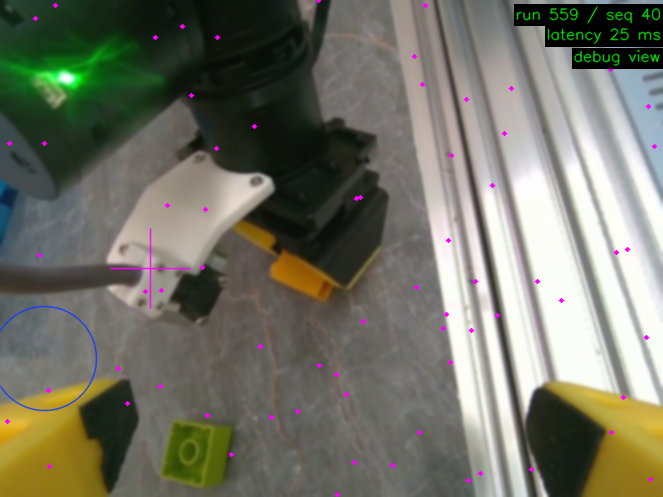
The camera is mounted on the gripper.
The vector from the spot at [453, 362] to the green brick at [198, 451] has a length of 6 inches.
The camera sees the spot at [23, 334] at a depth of 14 inches.
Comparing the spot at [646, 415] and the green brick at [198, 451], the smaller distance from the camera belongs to the spot at [646, 415].
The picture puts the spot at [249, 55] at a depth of 6 inches.
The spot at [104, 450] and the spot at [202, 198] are 4 inches apart.
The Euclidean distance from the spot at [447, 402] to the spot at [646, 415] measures 6 inches.
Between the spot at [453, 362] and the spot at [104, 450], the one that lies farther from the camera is the spot at [453, 362].
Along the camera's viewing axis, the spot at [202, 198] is 7 inches out.
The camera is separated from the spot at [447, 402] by 9 inches.
